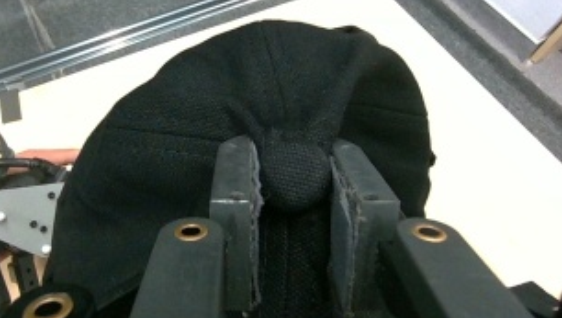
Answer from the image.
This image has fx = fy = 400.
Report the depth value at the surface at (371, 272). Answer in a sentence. From the lens, the surface at (371, 272) is about 8.7 cm away.
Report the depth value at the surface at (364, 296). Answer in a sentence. From the lens, the surface at (364, 296) is about 9.0 cm away.
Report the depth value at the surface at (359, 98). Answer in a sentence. From the lens, the surface at (359, 98) is about 14.9 cm away.
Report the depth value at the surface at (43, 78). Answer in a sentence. From the lens, the surface at (43, 78) is about 114.4 cm away.
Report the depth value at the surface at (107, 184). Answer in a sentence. From the lens, the surface at (107, 184) is about 12.5 cm away.
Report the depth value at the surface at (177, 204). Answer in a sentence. From the lens, the surface at (177, 204) is about 12.2 cm away.
